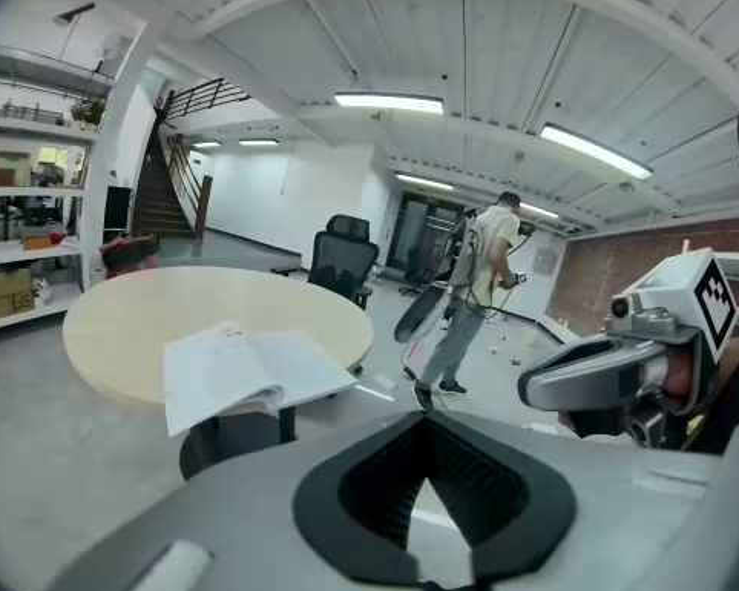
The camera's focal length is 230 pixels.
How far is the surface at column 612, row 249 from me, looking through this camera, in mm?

2782 mm or so.

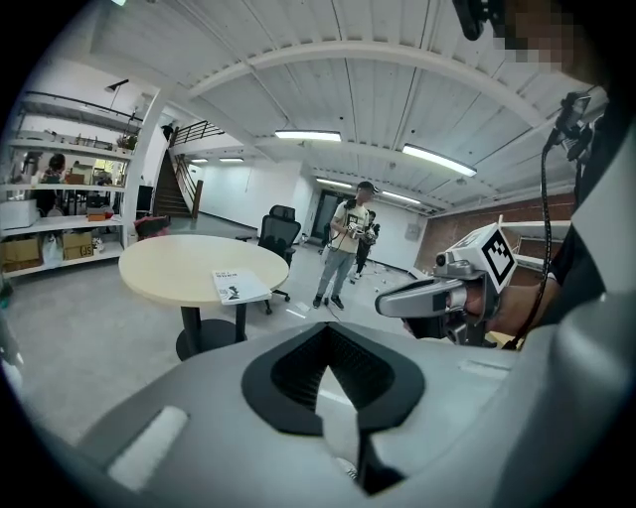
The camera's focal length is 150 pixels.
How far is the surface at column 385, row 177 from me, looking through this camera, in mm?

3841 mm or so.

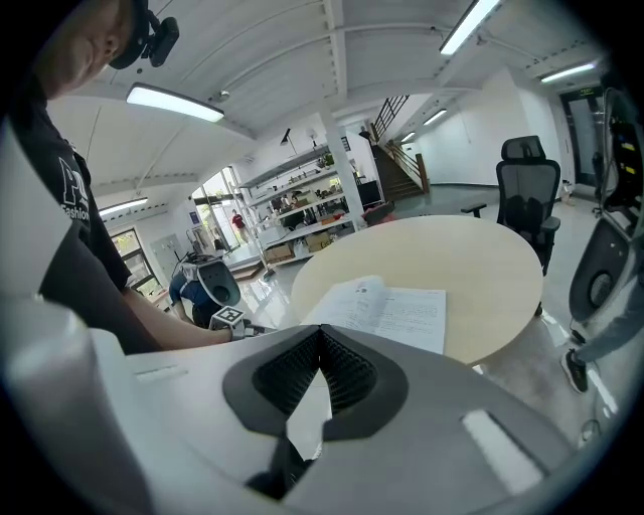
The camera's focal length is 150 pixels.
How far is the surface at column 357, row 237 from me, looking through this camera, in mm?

940 mm or so.

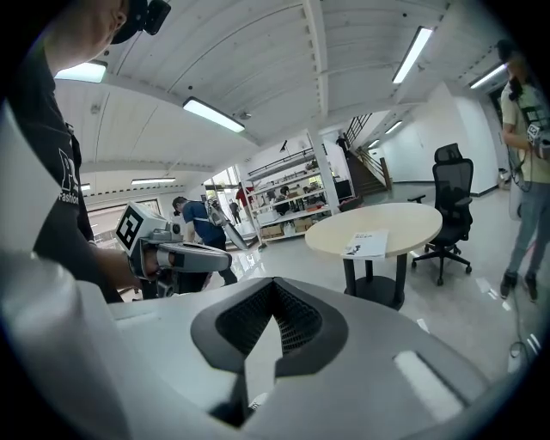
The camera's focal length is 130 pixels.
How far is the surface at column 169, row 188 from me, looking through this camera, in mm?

4185 mm or so.

